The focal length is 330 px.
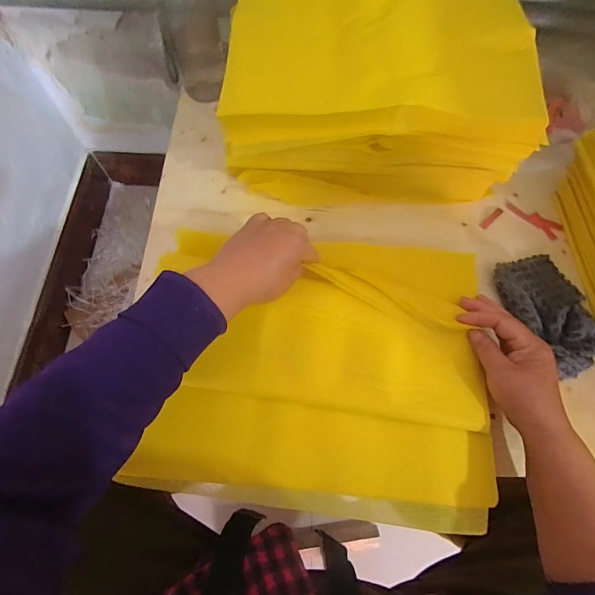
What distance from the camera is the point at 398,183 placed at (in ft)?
1.555

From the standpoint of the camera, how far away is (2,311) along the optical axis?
0.639 meters

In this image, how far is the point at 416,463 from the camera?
0.325 m

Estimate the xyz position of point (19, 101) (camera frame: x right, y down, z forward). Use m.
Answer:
(-0.558, -0.394, 0.672)

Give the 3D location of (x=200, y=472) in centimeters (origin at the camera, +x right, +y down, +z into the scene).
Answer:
(-9.3, 16.7, 32.0)

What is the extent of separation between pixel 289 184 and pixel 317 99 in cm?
12.9

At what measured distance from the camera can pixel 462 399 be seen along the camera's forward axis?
0.340 m

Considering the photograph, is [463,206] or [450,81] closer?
[450,81]

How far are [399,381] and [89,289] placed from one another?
0.817 meters

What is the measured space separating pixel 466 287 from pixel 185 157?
0.432m

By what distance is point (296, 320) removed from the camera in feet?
1.159

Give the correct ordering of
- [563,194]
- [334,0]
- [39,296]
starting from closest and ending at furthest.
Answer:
[334,0] → [563,194] → [39,296]

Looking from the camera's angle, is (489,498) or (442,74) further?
(442,74)

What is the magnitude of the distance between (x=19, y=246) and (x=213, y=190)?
0.478 m

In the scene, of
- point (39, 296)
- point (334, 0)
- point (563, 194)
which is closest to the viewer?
point (334, 0)

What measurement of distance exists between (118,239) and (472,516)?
93.8 cm

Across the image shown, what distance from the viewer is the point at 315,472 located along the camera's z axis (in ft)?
1.052

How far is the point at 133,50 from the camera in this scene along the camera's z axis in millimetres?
648

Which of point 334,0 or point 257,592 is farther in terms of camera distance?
point 334,0

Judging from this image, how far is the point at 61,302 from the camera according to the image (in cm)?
78.6

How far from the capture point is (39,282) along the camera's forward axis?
723 millimetres

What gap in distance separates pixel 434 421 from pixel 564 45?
807 millimetres

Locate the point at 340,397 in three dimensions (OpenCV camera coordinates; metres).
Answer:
(0.043, 0.102, 0.342)
